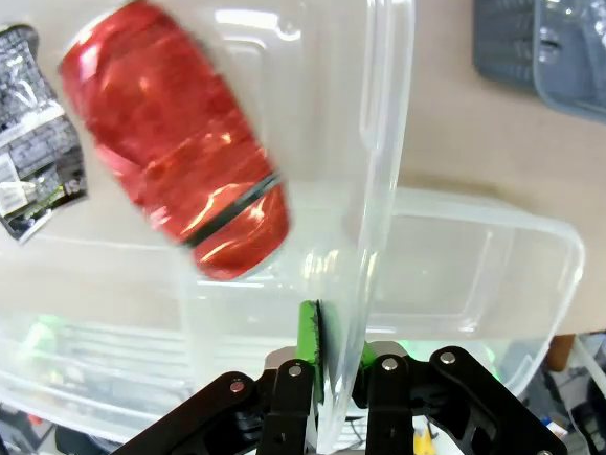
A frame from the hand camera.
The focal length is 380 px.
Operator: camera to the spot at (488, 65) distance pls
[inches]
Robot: 10.1 in
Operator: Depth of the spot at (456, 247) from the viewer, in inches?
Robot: 14.1 in
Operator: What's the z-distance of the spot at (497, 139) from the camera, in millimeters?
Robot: 312 mm
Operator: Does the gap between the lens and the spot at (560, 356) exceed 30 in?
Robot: yes
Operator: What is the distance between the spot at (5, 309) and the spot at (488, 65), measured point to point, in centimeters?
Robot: 62.0 cm
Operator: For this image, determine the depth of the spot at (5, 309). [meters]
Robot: 0.396 m
